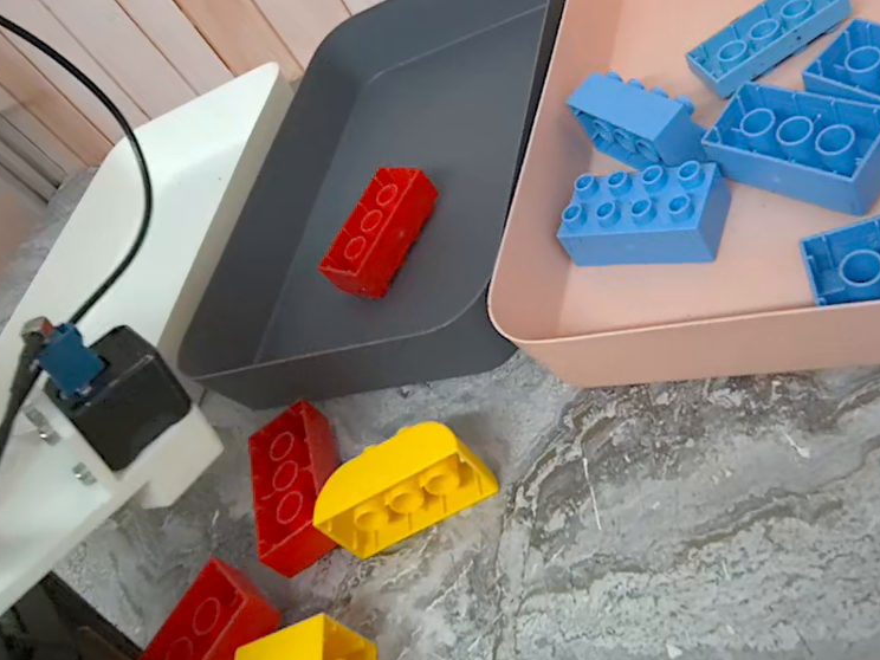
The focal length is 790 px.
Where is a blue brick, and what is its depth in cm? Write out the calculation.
Position in the image: (806, 144)
Opposite edges: (790, 197), (819, 93)
Size in pixels = sqrt((819 - 790)**2 + (197 - 93)**2) = 108 px
True size ~ 4.1 cm
Distance = focal length * true size / size in pixels = 790 * 4.1 / 108 = 30.0 cm
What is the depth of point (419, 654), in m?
0.276
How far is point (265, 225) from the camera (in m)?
0.458
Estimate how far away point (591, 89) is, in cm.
35.9
